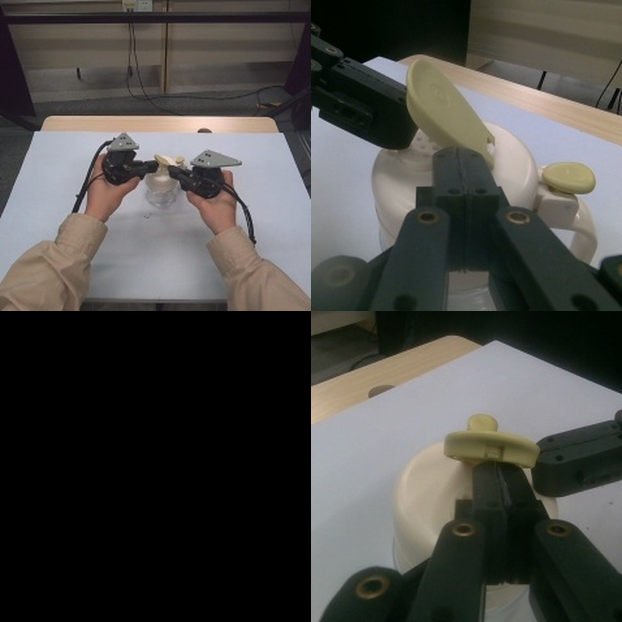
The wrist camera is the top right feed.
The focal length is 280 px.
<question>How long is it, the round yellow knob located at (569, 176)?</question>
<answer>Approx. 2.2cm</answer>
